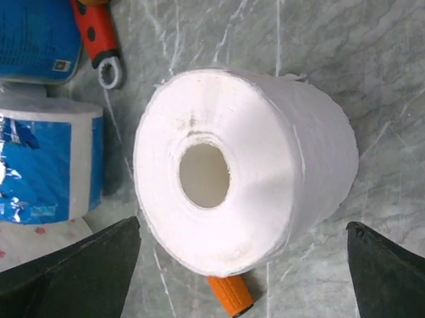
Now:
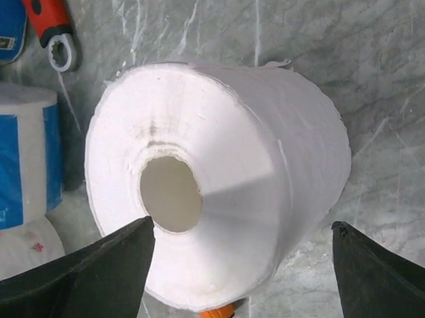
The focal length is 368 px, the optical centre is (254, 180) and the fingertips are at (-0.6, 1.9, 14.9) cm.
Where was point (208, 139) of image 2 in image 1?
[237, 128]
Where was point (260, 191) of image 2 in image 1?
[278, 169]
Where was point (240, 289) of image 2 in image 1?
[259, 254]
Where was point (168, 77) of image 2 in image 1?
[206, 79]
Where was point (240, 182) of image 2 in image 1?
[263, 162]
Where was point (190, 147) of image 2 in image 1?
[223, 135]
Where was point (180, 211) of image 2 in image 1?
[212, 190]
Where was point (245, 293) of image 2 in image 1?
[265, 256]
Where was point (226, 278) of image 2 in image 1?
[249, 245]
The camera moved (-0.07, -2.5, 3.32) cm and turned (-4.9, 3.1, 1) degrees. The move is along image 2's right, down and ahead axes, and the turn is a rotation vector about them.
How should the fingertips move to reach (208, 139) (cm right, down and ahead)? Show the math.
In image 1: (237, 128)
Lens distortion: small
With the camera's turn undone = (237, 128) rotated by (4.9, -3.1, -1) degrees = (215, 96)
Parallax in y = 96 - 139 = -43 px
Pixels from centre = 96 - 180 = -84 px
Depth = (focal length · move down - pixels from centre · move ahead) / parallax = (368 · (-2.5) - (-84) · 3.32) / (-43) = (-920 - (-278.88)) / (-43) = -641.12 / (-43) = 14.9 cm
Right of the camera = (x - centre x) · depth / focal length = (208 - 254) · 14.9 / 368 = -1.9 cm
Down from the camera = (y - centre y) · depth / focal length = (139 - 180) · 14.9 / 368 = -1.7 cm
From the fingertips = (right, down, depth) - fingertips = (-1.9, -1.7, 14.9) - (-0.6, 1.9, 14.9) = (-1.3, -3.6, 0.0) cm
Between the fingers? no
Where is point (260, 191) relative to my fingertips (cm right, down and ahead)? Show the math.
In image 1: (278, 169)
Lens distortion: small
With the camera's turn undone = (278, 169) rotated by (4.9, -3.1, -1) degrees = (258, 137)
Parallax in y = 137 - 191 = -54 px
Pixels from centre = 137 - 180 = -43 px
Depth = (focal length · move down - pixels from centre · move ahead) / parallax = (368 · (-2.5) - (-43) · 3.32) / (-54) = (-920 - (-142.76)) / (-54) = -777.24 / (-54) = 14.4 cm
Right of the camera = (x - centre x) · depth / focal length = (260 - 254) · 14.4 / 368 = 0.2 cm
Down from the camera = (y - centre y) · depth / focal length = (191 - 180) · 14.4 / 368 = 0.4 cm
From the fingertips = (right, down, depth) - fingertips = (0.2, 0.4, 14.4) - (-0.6, 1.9, 14.9) = (0.8, -1.5, -0.5) cm
Between the fingers? maybe
